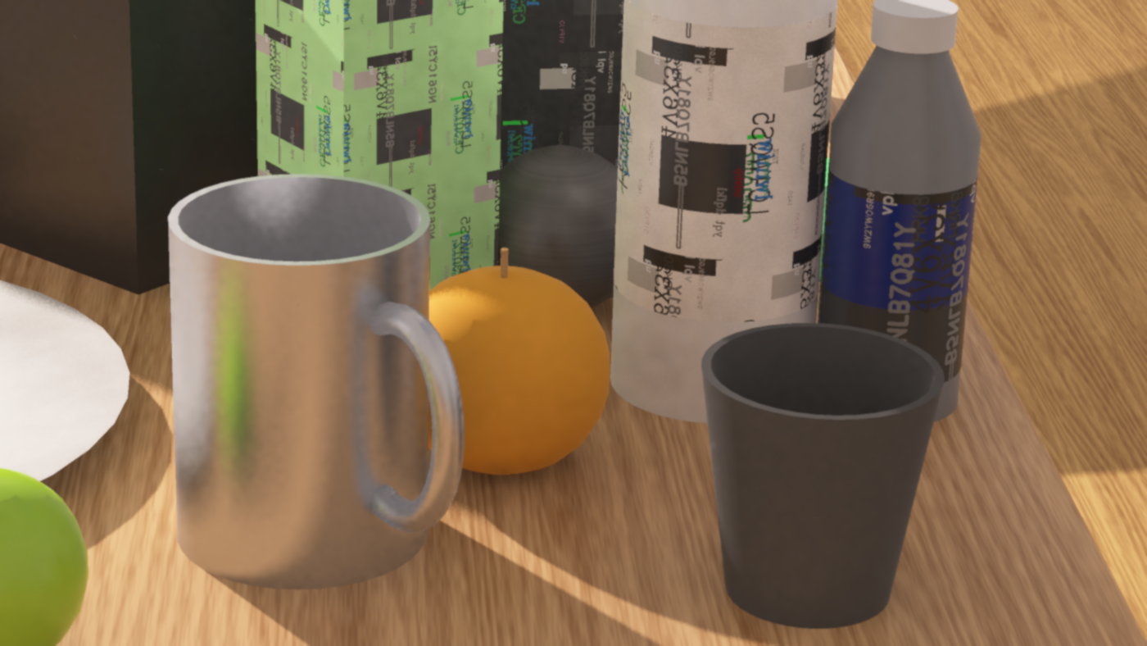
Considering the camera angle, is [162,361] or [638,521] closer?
[638,521]

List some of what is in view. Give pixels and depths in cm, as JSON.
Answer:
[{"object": "bottle", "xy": [904, 190], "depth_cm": 100.6}, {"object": "mug", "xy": [307, 381], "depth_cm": 88.3}]

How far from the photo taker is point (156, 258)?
3.740 feet

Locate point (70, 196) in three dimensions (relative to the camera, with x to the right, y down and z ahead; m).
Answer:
(-0.203, -0.051, 1.147)

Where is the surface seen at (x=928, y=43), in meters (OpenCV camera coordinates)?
(0.124, -0.098, 0.998)

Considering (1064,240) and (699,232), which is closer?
(699,232)

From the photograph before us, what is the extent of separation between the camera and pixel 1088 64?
13.187 ft

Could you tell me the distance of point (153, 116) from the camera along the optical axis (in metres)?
1.12

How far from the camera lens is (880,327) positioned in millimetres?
1026

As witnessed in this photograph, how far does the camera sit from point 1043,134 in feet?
12.21

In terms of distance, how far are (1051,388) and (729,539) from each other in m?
2.10

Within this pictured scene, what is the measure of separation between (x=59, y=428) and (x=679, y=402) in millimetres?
223

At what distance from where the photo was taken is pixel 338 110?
3.395 feet

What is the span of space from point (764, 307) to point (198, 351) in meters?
0.23

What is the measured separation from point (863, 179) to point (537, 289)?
0.13 metres

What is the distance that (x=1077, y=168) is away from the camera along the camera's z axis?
3.60 meters

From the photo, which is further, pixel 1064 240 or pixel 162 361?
pixel 1064 240

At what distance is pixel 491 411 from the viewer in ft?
3.13
